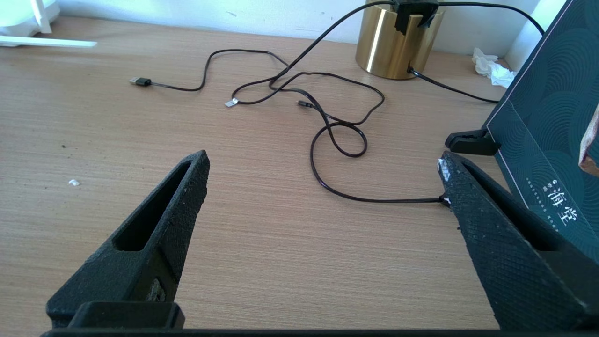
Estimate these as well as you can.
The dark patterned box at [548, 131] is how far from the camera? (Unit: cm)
Roughly 32.0 centimeters
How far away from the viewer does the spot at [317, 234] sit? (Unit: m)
Roughly 0.310 meters
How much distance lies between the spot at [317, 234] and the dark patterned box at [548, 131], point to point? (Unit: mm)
Roughly 268 millimeters
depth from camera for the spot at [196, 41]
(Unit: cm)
Roughly 54.7 centimeters
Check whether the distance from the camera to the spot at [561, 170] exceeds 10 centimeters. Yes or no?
Yes
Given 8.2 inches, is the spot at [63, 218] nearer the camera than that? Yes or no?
No
